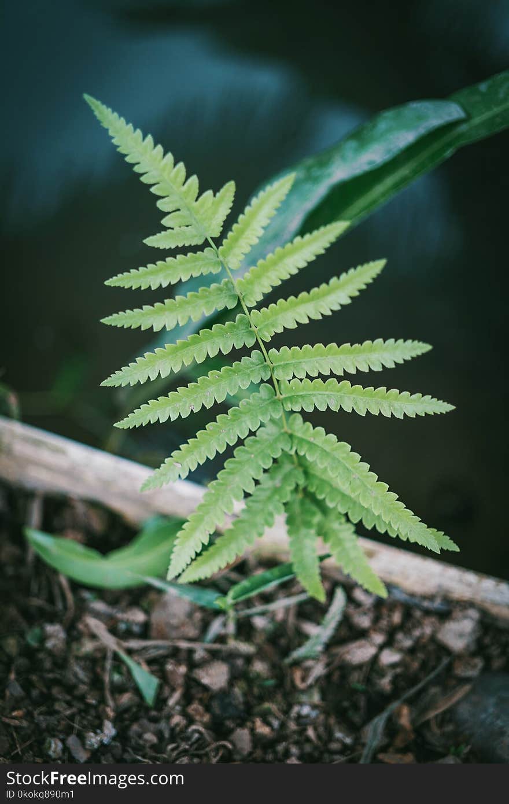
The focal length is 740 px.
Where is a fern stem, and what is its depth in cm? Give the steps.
Location: (255, 332)
Opposite edges: (208, 237), (288, 432)
Size in the image = sqrt((288 - 208)^2 + (432 - 237)^2) = 211 px
True size ≈ 7.3 cm
Depth = focal length * true size / size in the image = 740 * 7.3 / 211 = 25.6 cm
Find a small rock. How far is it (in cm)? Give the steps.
Location: (174, 618)
Opposite edges: (150, 615), (200, 622)
Size in the image = sqrt((200 - 150)^2 + (622 - 615)^2) = 50 px
True size ≈ 2.3 cm
Depth = focal length * true size / size in the image = 740 * 2.3 / 50 = 34.0 cm
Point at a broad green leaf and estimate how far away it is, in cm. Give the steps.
Location: (111, 563)
Opposite edges: (44, 560), (170, 553)
Size in the image = sqrt((170 - 44)^2 + (560 - 553)^2) = 126 px
True size ≈ 5.5 cm
Depth = focal length * true size / size in the image = 740 * 5.5 / 126 = 32.3 cm
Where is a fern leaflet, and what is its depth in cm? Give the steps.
Location: (357, 398)
Opposite edges: (281, 391), (452, 408)
Size in the image = sqrt((452 - 281)^2 + (408 - 391)^2) = 172 px
True size ≈ 5.8 cm
Depth = focal length * true size / size in the image = 740 * 5.8 / 172 = 25.0 cm
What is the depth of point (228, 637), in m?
0.325
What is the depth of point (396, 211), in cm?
45.8
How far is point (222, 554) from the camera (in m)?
0.251
